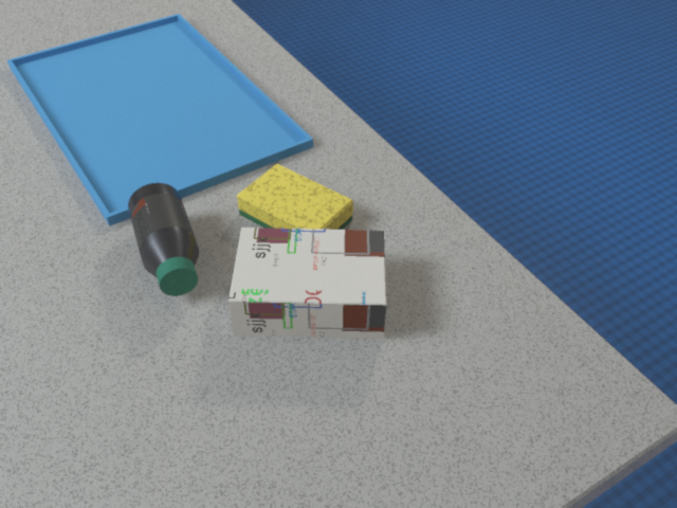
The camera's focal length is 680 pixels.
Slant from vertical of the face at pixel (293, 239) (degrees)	90°
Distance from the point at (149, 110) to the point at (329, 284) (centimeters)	34.4 cm
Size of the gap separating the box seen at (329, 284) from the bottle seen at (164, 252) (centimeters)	3.1 cm
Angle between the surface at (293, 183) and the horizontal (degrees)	0°
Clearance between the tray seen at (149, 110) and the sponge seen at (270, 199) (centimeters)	2.9 cm
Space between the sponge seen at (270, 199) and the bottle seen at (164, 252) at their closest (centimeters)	4.7 cm
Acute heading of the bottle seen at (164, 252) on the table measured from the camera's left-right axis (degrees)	69°
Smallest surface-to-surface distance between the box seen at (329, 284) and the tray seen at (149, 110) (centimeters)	10.5 cm
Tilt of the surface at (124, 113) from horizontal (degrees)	0°
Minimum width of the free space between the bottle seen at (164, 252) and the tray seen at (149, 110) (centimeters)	1.6 cm
